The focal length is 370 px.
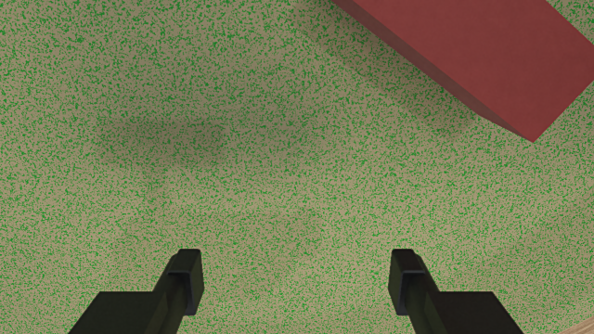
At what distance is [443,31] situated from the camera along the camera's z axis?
0.166 metres

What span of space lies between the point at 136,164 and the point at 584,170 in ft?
1.000

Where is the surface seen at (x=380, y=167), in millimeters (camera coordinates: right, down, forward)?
(57, 0, 252)

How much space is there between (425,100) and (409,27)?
0.262 ft

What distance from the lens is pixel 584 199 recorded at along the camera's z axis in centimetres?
26.5

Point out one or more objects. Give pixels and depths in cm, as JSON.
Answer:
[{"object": "block", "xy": [489, 54], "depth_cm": 17.0}]

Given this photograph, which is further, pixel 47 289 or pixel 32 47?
pixel 47 289

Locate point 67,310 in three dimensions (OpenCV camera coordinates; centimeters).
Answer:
(-18.0, 11.2, 29.0)

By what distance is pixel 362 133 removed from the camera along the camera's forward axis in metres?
0.242

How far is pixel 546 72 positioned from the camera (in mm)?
174

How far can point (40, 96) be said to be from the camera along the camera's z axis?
9.00 inches

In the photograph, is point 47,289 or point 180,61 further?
point 47,289

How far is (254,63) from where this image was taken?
8.83 inches

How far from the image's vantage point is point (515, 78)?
17.4 cm

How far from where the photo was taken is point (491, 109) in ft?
0.589

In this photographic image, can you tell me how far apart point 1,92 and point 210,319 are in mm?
214

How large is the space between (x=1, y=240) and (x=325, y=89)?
9.96 inches
